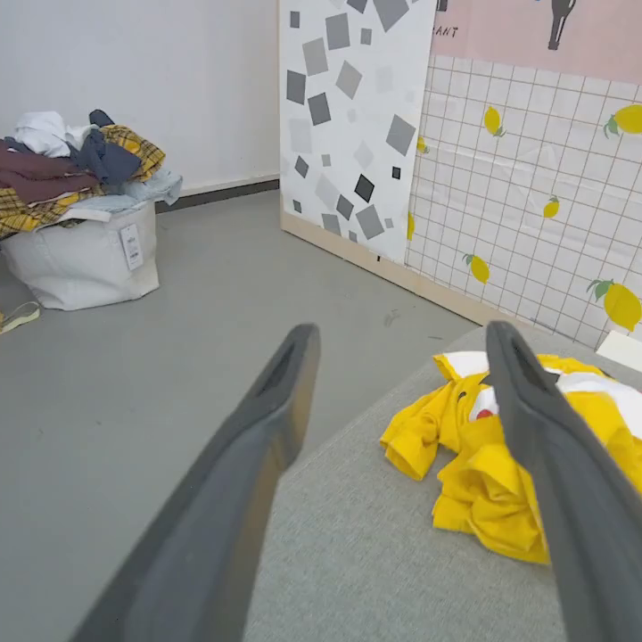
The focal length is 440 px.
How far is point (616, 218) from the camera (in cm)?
86.9
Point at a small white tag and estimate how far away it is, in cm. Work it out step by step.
Pixel: (131, 242)
Endpoints: (127, 226), (137, 268)
Size in the image = √((137 - 127)² + (268 - 226)²) = 43 px
Actual size ≈ 10.7 cm
Distance = focal length · actual size / size in the image = 440 · 10.7 / 43 = 109.5 cm
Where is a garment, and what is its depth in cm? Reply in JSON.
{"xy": [488, 500], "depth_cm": 27.6}
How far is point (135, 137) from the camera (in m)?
1.023
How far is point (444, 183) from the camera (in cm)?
108.8
